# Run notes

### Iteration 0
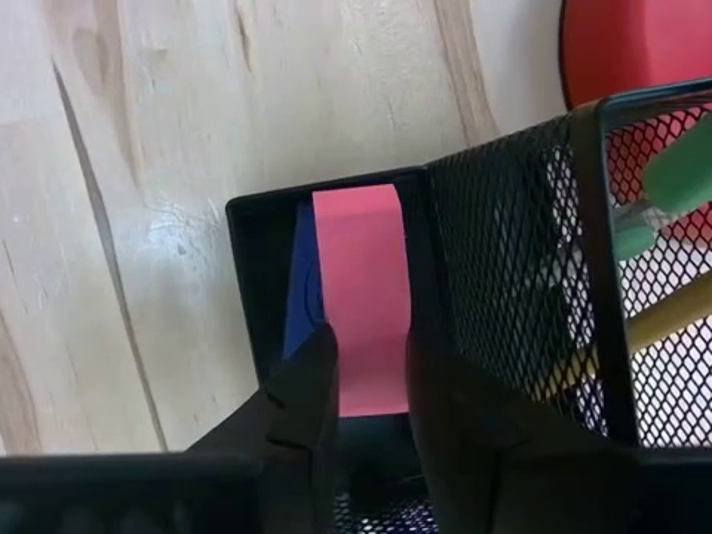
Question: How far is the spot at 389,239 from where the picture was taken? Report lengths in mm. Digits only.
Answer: 109

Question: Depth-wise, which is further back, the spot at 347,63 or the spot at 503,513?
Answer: spot at 347,63

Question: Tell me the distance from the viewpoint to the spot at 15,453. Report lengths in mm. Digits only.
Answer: 144


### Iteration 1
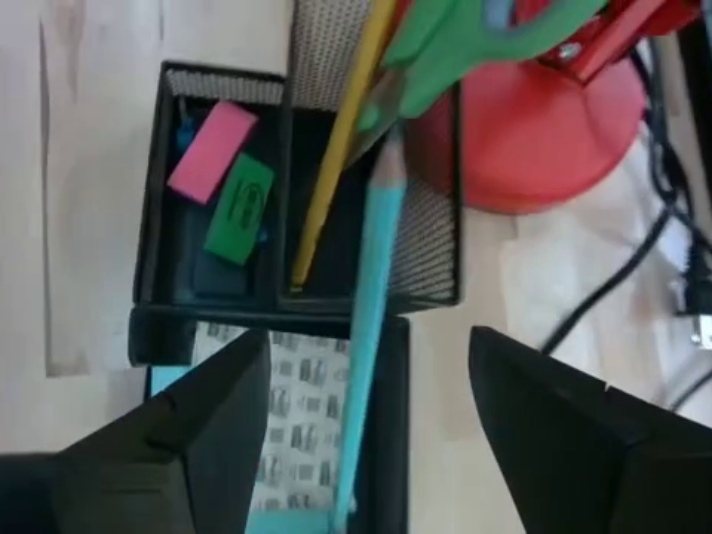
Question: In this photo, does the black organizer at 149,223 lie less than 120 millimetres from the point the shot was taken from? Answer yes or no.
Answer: No.

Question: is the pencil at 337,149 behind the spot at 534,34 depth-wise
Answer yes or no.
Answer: Yes.

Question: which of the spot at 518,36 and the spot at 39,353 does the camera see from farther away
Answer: spot at 39,353

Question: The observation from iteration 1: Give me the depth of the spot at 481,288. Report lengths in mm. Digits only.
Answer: 255

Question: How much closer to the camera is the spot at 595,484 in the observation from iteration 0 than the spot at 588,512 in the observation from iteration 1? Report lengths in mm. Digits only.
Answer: 23

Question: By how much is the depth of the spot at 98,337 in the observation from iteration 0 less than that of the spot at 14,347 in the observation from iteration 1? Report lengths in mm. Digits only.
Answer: 57

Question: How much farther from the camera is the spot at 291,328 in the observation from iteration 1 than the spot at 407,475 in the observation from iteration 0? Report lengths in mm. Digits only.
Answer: 46

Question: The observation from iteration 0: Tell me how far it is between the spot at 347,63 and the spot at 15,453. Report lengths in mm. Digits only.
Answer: 160

